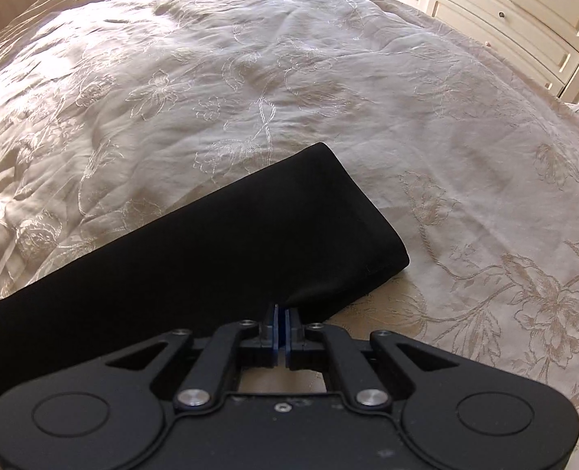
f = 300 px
Query: camera to pixel (509, 144) distance pls
[centimetres] Tell me briefly.
Result: In camera coordinates, pixel (509, 144) has a depth of 21.1 cm.
Query: If you measured from the camera, would pixel (370, 230) or pixel (310, 63) be closer? Answer in a sentence.
Result: Of pixel (370, 230) and pixel (310, 63), the shallower in depth is pixel (370, 230).
Query: What's the z-distance of pixel (446, 86) from the camera? [centimetres] Tell me briefly.
Result: Pixel (446, 86) has a depth from the camera of 24.5 cm.
Query: Work out how far pixel (250, 71) is from pixel (370, 230). [centimetres] Tell me briefly.
Result: The estimated distance from pixel (370, 230) to pixel (250, 71) is 19.6 cm.
Query: Give me the depth of pixel (286, 68). [centimetres] Tell me briefly.
Result: Judging by eye, pixel (286, 68) is 26.1 cm from the camera.
